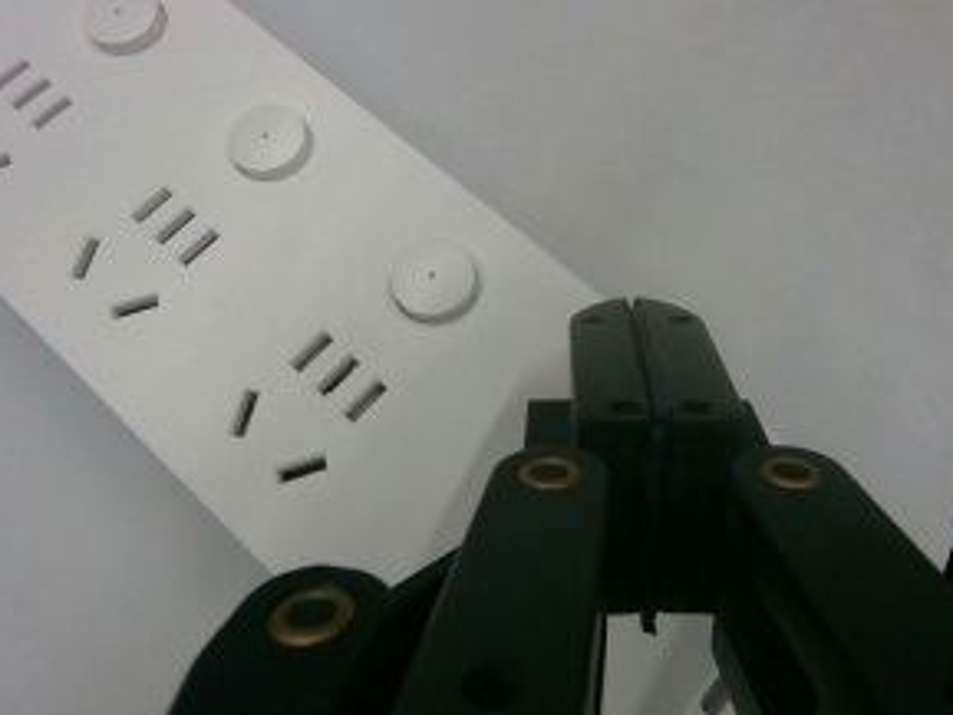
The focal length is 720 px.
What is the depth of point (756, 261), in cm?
15.7
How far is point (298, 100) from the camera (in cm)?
13.4
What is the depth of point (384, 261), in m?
0.124
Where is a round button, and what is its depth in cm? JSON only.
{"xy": [436, 288], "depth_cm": 12.1}
